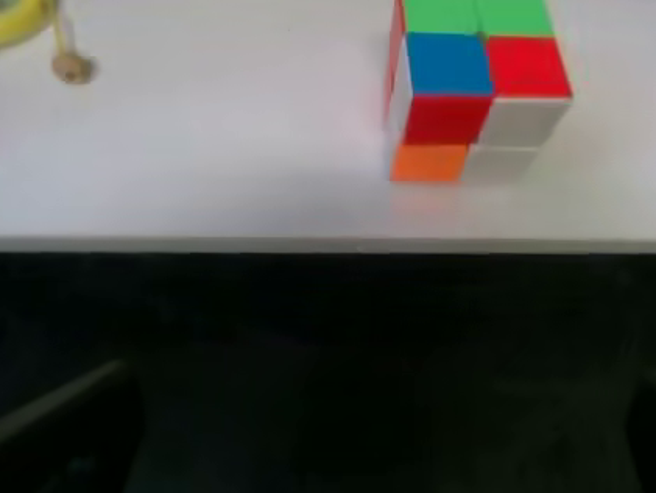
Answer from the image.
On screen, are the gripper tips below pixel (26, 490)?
no
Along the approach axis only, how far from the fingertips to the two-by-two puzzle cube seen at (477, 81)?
3 in
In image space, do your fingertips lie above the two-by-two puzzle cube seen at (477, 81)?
no
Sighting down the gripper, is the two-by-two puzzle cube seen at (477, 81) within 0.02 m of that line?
no
